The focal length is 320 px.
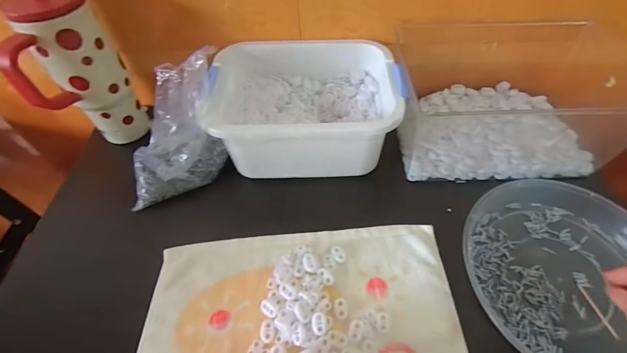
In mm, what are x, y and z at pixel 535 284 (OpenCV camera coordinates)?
(258, 124, 367)

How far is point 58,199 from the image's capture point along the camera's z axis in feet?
1.586

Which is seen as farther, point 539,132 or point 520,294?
point 539,132

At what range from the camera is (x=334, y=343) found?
1.098ft

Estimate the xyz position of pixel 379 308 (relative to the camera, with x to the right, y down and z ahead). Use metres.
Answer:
(0.073, 0.145, 0.359)

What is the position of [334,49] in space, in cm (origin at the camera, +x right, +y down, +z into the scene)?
(3.4, -19.8, 49.7)

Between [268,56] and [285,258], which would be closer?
[285,258]

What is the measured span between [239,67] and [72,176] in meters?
0.286

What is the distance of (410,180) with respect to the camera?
18.14 inches

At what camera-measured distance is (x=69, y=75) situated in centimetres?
43.1

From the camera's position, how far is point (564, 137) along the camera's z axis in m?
0.475

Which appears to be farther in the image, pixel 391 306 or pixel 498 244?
pixel 498 244

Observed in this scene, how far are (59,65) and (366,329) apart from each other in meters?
0.482

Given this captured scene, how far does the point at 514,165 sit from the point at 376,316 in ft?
0.940

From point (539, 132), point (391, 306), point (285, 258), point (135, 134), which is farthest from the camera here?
point (135, 134)

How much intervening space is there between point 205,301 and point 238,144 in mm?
187

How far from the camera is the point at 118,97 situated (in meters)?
0.492

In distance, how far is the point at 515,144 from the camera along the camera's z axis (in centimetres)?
45.7

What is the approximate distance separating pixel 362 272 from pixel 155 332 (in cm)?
23.3

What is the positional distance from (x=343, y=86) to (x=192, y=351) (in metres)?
0.396

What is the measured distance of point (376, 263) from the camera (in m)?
0.391

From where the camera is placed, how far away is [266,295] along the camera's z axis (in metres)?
0.373

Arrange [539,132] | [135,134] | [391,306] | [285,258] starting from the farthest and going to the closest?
[135,134] → [539,132] → [285,258] → [391,306]
